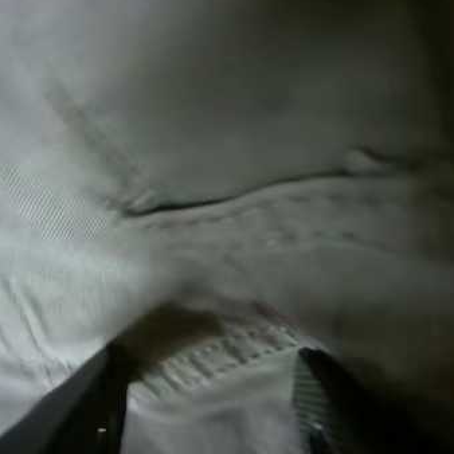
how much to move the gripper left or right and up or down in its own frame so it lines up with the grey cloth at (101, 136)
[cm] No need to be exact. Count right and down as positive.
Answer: -3, -4
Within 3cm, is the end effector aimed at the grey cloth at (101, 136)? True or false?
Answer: False
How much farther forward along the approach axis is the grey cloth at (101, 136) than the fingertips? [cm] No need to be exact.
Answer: 4
